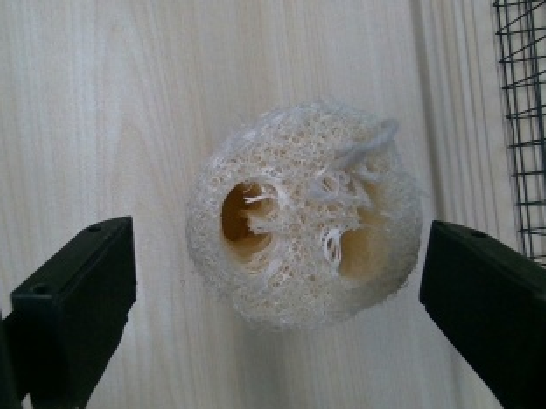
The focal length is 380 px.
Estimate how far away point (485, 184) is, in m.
0.178
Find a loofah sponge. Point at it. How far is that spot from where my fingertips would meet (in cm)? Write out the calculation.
Where the fingertips would meet: at (270, 231), depth ≈ 11.2 cm
Loofah sponge: at (305, 210), depth ≈ 9.6 cm
Forward = object depth - fingertip depth = 9.6 - 11.2 = -1.6 cm
Right of the fingertips ≈ 0.7 cm
Down from the fingertips ≈ -0.6 cm
Distance = √(forward² + right² + down²) = √((-1.6)² + 0.7² + (-0.6)²) = 1.8 cm
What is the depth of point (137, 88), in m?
0.175
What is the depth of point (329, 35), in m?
0.176
